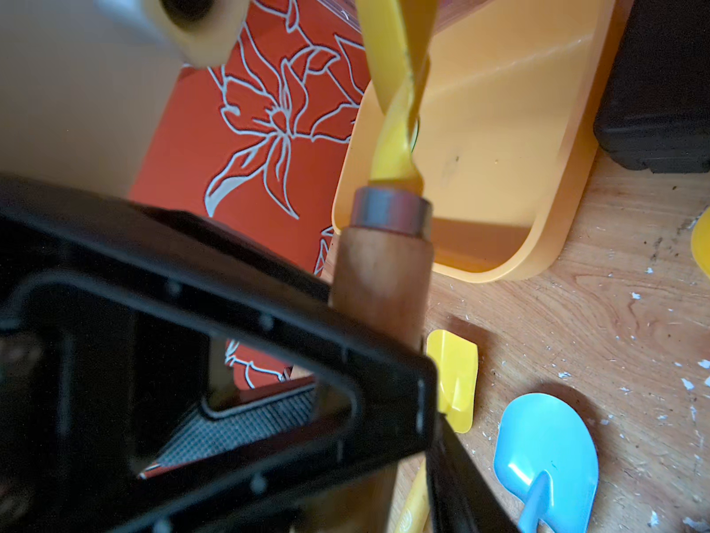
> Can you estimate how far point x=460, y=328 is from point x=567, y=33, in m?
0.288 meters
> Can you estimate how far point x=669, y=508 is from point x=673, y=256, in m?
0.145 meters
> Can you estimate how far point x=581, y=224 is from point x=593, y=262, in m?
0.033 meters
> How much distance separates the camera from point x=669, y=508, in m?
0.170 meters
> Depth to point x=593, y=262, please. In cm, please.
22.6 centimeters
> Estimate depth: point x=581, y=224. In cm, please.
23.8 centimeters
